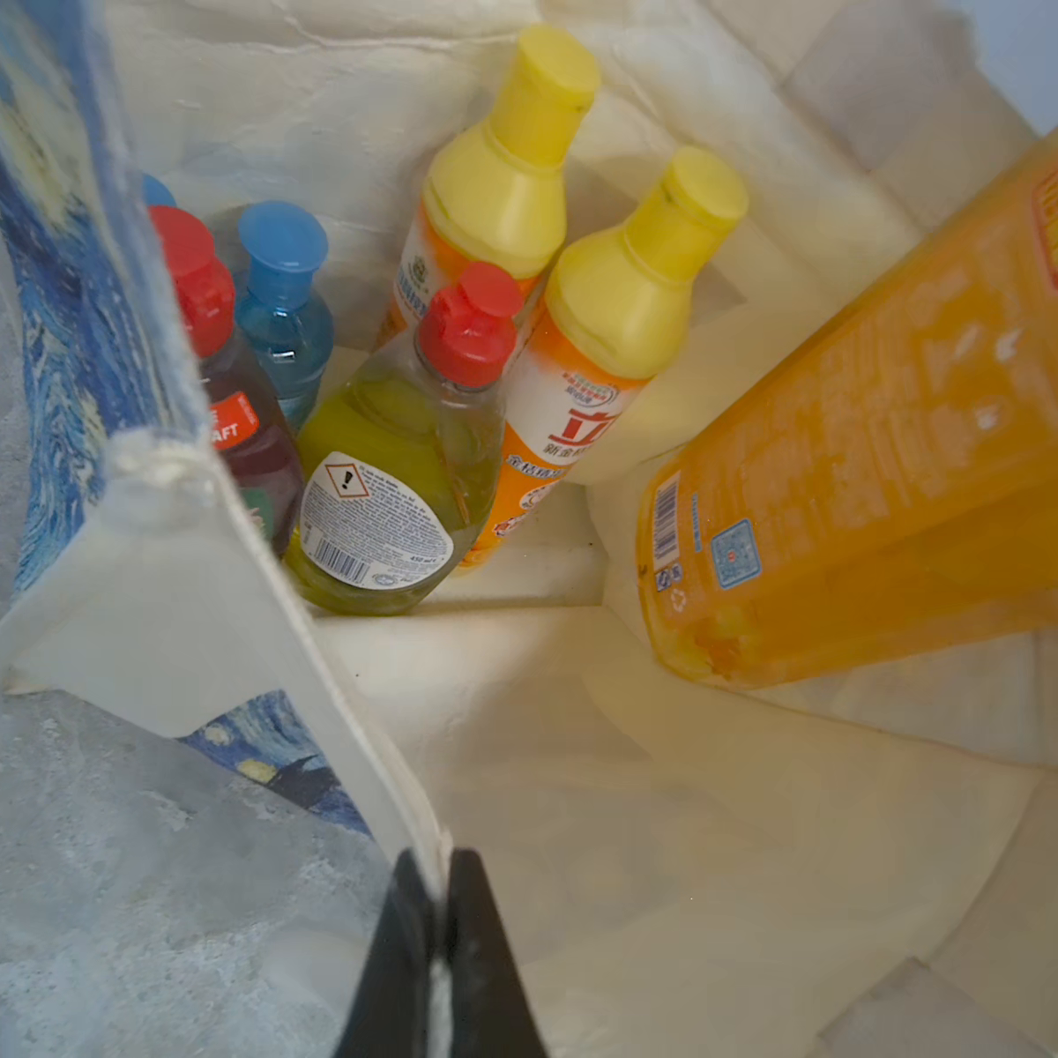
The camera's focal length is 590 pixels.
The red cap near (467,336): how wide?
About 2.8 cm.
